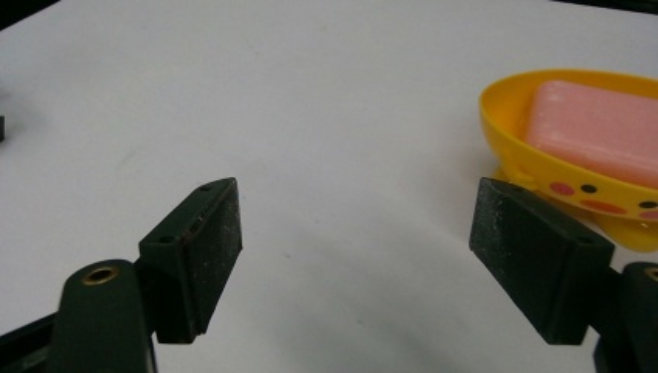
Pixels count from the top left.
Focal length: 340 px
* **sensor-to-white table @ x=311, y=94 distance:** 0.278 meters
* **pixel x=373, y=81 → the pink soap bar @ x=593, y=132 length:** 0.164 meters
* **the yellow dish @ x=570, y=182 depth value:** 0.147 meters
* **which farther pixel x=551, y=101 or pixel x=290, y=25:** Pixel x=290, y=25
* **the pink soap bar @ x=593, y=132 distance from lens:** 0.153 meters
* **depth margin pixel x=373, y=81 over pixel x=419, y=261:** 0.094 meters
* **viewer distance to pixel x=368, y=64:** 0.294 meters
